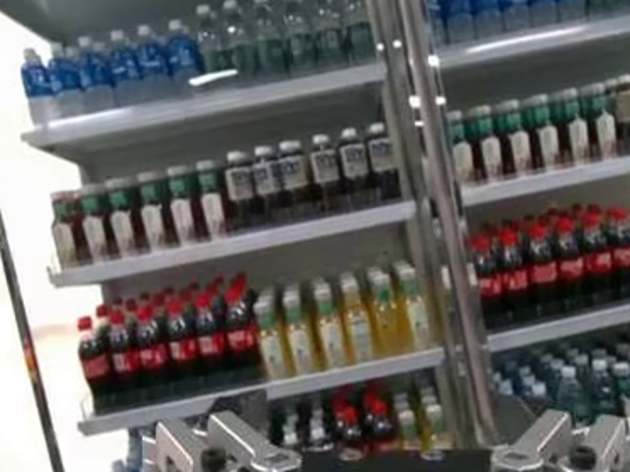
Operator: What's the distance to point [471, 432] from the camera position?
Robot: approx. 1.27 m
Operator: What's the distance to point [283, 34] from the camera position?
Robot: approx. 1.36 m
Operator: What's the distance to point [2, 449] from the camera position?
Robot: approx. 1.96 m
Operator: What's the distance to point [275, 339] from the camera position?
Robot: approx. 1.32 m
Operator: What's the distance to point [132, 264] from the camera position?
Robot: approx. 1.33 m
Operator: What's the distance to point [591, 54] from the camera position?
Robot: approx. 1.52 m
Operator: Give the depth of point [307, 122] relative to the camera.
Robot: approx. 1.60 m
